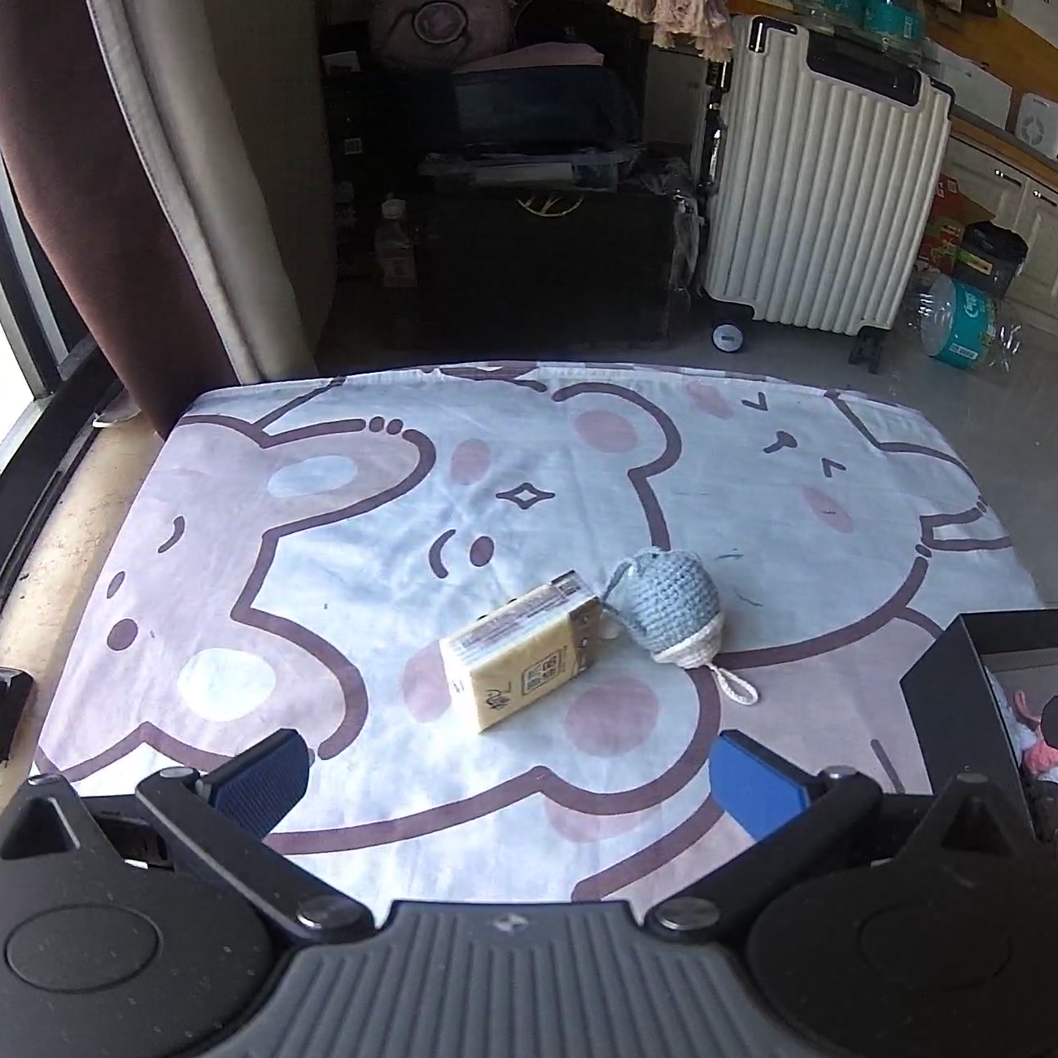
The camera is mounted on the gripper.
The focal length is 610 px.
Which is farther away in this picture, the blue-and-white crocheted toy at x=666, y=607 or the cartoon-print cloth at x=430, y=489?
The cartoon-print cloth.

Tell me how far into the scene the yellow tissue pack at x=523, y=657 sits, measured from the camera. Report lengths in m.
0.270 m.

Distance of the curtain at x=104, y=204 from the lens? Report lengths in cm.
28.5 cm.

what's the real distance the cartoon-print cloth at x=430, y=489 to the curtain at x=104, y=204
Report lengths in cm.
32.5 cm.

